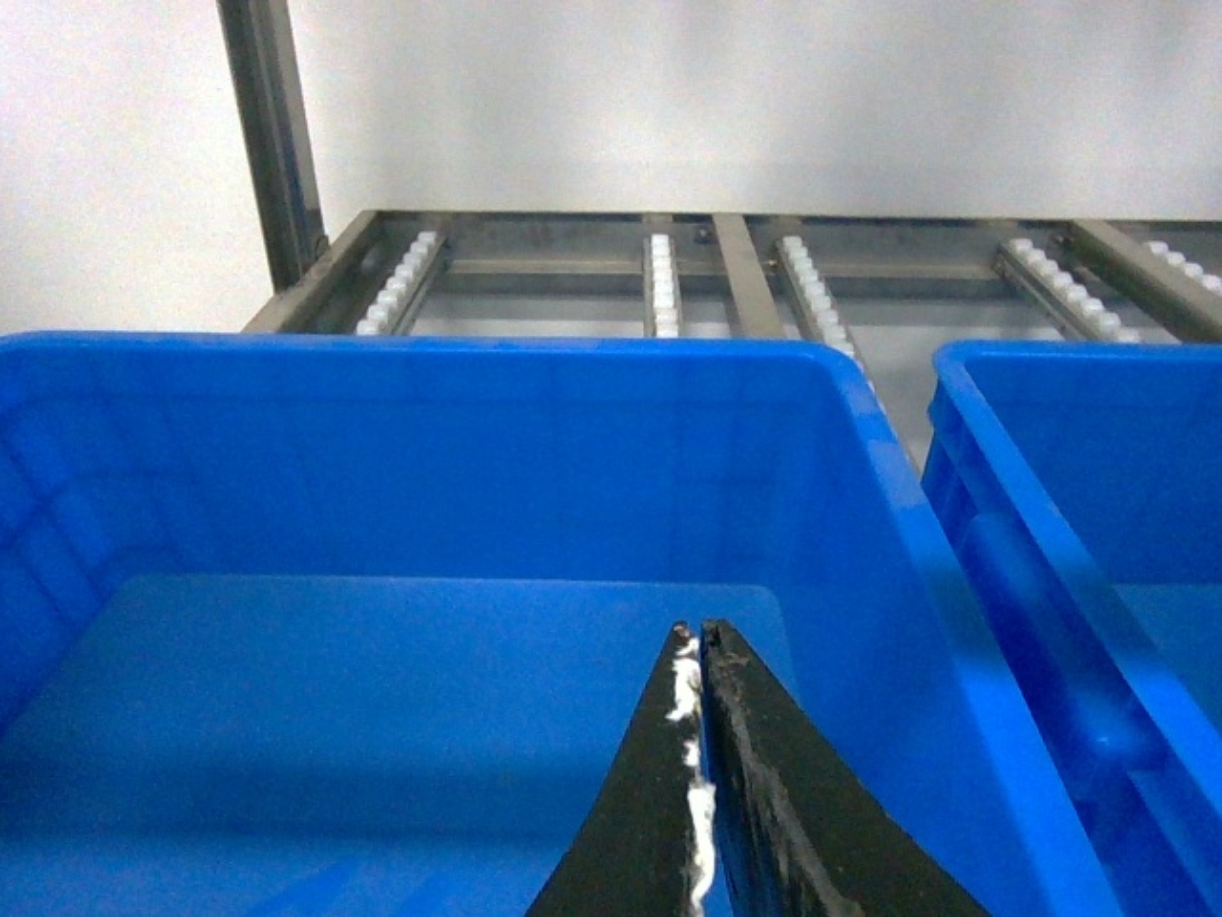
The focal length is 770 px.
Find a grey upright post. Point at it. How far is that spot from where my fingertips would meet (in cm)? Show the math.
Where the fingertips would meet: pixel (697, 652), depth ~ 10.0 cm
Grey upright post: pixel (266, 134), depth ~ 76.8 cm
Ahead = object depth - fingertip depth = 76.8 - 10.0 = 66.8 cm
Right of the fingertips ~ -37.4 cm
Down from the fingertips ~ -36.9 cm
Straight-line distance = sqrt(ahead**2 + right**2 + down**2) = sqrt(66.8**2 + (-37.4)**2 + (-36.9)**2) = 85.0 cm
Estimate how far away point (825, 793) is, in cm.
7.0
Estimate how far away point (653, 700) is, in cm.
8.3
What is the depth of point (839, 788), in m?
0.071
